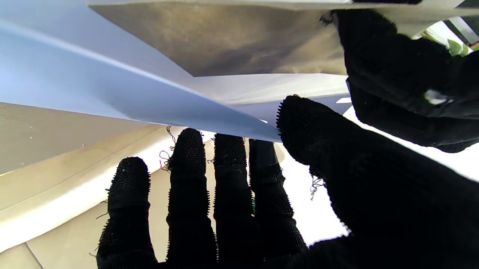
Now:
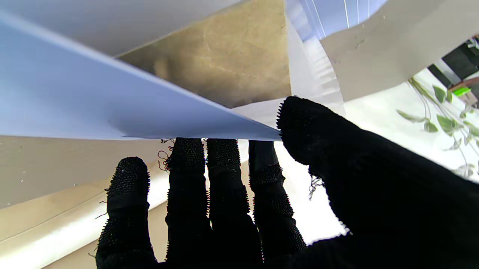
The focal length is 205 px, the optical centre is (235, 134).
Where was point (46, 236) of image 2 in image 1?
[63, 195]
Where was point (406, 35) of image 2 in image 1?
out of view
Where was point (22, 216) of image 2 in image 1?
[38, 177]
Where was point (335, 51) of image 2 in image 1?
out of view
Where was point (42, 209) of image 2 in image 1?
[56, 171]
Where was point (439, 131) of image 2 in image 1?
hidden
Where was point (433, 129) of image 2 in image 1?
hidden
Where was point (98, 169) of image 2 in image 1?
[104, 128]
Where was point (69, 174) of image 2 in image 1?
[76, 132]
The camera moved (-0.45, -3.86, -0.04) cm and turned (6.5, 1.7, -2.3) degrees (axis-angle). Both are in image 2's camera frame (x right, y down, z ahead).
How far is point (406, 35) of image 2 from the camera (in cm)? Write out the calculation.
Same point in image 1: out of view, so can't triangulate
Depth ≈ 35.9 cm
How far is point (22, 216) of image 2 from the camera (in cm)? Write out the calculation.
Same point in image 1: (38, 177)
Lens distortion: too large to triangulate
Depth ≈ 36.3 cm
